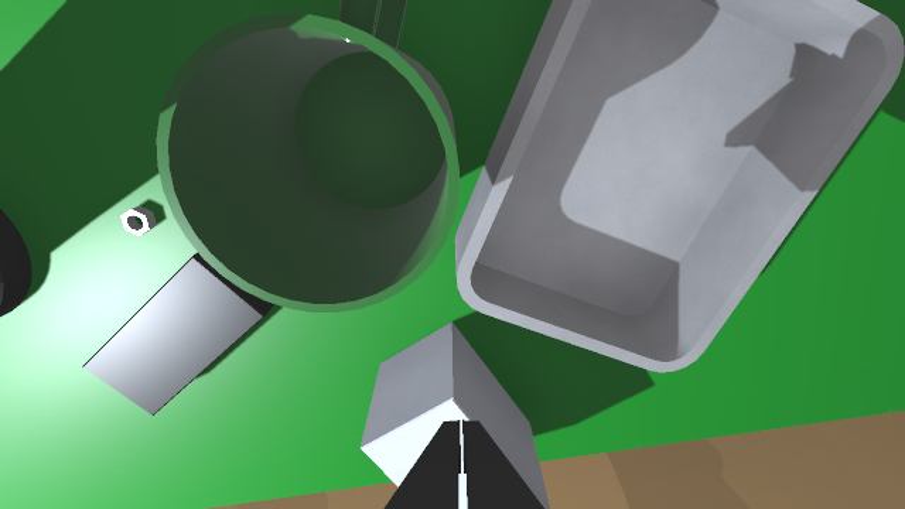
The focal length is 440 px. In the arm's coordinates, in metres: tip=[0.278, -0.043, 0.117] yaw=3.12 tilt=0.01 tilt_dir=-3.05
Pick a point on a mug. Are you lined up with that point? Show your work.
Mug: pixel (311, 157)
Spot straight below the gripper: (455, 267)
Offset right in the picture ≈ -0.070 m
Offset up in the picture ≈ 0.063 m
Picture right, in the arm's axes = (cos(yaw), sin(yaw)) = (cos(3.12), sin(3.12)) = (-1.000, 0.022)
Picture up, in the arm's axes = (-sin(yaw), cos(yaw)) = (-0.022, -1.000)
Move = offset right * picture right + offset up * picture up = -0.070 * (-1.000, 0.022) + 0.063 * (-0.022, -1.000) = (0.069, -0.065) m
Goal = tip + move = (0.278, -0.043) + (0.069, -0.065) = (0.347, -0.108) m
Length of the move = sqrt(0.069^2 + (-0.065)^2) = 0.095 m
Lined up (within 0.02 m)? 0.095 >= 0.02, so no
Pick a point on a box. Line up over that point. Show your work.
Box: pixel (436, 396)
Spot straight below the gripper: (455, 267)
Offset right in the picture ≈ -0.011 m
Offset up in the picture ≈ -0.039 m
Picture right, in the arm's axes = (cos(yaw), sin(yaw)) = (cos(3.12), sin(3.12)) = (-1.000, 0.022)
Picture up, in the arm's axes = (-sin(yaw), cos(yaw)) = (-0.022, -1.000)
Move = offset right * picture right + offset up * picture up = -0.011 * (-1.000, 0.022) + (-0.039) * (-0.022, -1.000) = (0.012, 0.039) m
Goal = tip + move = (0.278, -0.043) + (0.012, 0.039) = (0.290, -0.004) m
Length of the move = sqrt(0.012^2 + 0.039^2) = 0.041 m
Already lined up (within 0.02 m)? 0.041 >= 0.02, so no
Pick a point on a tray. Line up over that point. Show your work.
Tray: pixel (663, 163)
Spot straight below the gripper: (455, 267)
Offset right in the picture ≈ 0.107 m
Offset up in the picture ≈ 0.056 m
Picture right, in the arm's axes = (cos(yaw), sin(yaw)) = (cos(3.12), sin(3.12)) = (-1.000, 0.022)
Picture up, in the arm's axes = (-sin(yaw), cos(yaw)) = (-0.022, -1.000)
Move = offset right * picture right + offset up * picture up = 0.107 * (-1.000, 0.022) + 0.056 * (-0.022, -1.000) = (-0.108, -0.054) m
Goal = tip + move = (0.278, -0.043) + (-0.108, -0.054) = (0.170, -0.097) m
Length of the move = sqrt((-0.108)^2 + (-0.054)^2) = 0.121 m
Already lined up (within 0.02 m)? 0.121 >= 0.02, so no
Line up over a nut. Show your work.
Nut: pixel (133, 224)
Spot straight below the gripper: (455, 267)
Offset right in the picture ≈ -0.170 m
Offset up in the picture ≈ 0.031 m
Picture right, in the arm's axes = (cos(yaw), sin(yaw)) = (cos(3.12), sin(3.12)) = (-1.000, 0.022)
Picture up, in the arm's axes = (-sin(yaw), cos(yaw)) = (-0.022, -1.000)
Move = offset right * picture right + offset up * picture up = -0.170 * (-1.000, 0.022) + 0.031 * (-0.022, -1.000) = (0.169, -0.035) m
Goal = tip + move = (0.278, -0.043) + (0.169, -0.035) = (0.447, -0.078) m
Length of the move = sqrt(0.169^2 + (-0.035)^2) = 0.173 m
Already lined up (within 0.02 m)? 0.173 >= 0.02, so no
